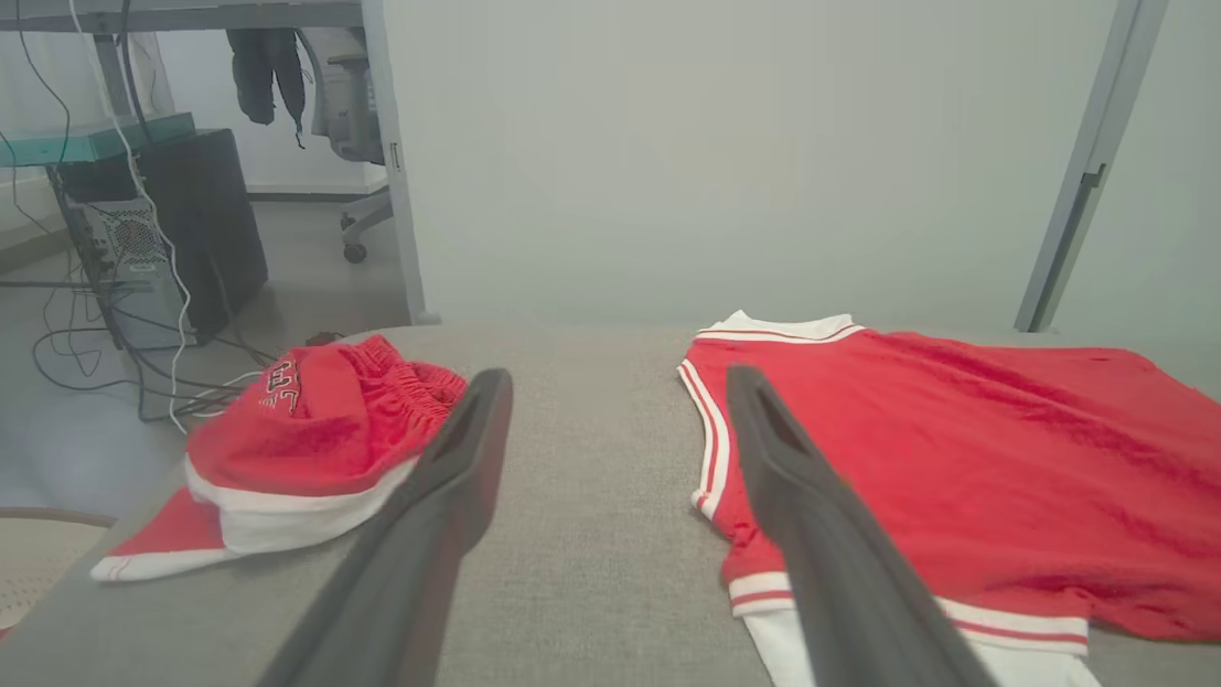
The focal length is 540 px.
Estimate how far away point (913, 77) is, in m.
0.719
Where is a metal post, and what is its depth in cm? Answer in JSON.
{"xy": [1052, 268], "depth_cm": 83.6}
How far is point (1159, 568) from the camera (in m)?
0.247
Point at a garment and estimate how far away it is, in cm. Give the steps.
Pixel: (302, 455)
Endpoints: (222, 413), (329, 538)
Apparent size = √((329 - 222)² + (538 - 413)²) = 165 px
Real size ≈ 8.5 cm
Distance = focal length × real size / apparent size = 540 × 8.5 / 165 = 27.8 cm
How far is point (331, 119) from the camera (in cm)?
186.1
